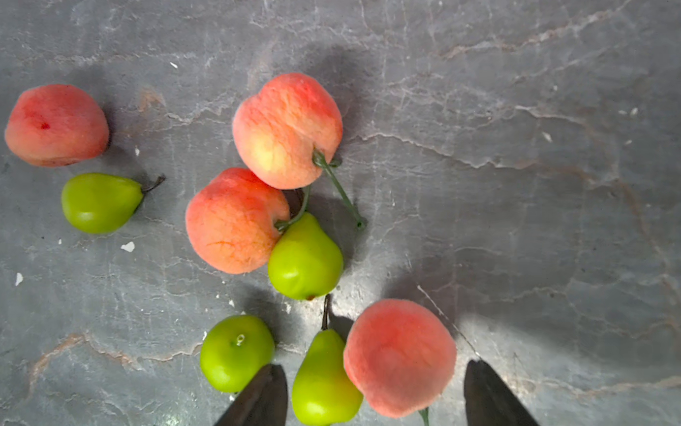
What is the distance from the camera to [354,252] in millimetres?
154

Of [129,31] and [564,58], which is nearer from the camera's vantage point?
[564,58]

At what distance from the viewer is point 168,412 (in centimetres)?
21.6

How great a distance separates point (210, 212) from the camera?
0.134m

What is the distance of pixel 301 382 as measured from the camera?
0.473ft

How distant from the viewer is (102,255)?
227mm

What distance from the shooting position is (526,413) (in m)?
0.070

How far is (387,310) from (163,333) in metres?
0.151

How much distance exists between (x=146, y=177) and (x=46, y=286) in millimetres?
123

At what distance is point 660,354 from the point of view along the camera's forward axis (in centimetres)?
10.8

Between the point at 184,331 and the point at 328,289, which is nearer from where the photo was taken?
the point at 328,289

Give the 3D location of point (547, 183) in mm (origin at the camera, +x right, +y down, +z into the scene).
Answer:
(78, -10, 117)

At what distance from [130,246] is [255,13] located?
0.487 feet

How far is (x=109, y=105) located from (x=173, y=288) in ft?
0.362

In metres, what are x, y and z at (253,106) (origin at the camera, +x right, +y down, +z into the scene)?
(-0.031, -0.037, 0.123)

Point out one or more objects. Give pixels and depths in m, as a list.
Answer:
- glossy green pear (324, 380): 0.140 m

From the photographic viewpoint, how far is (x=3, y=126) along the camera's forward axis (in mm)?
259

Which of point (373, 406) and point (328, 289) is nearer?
point (373, 406)
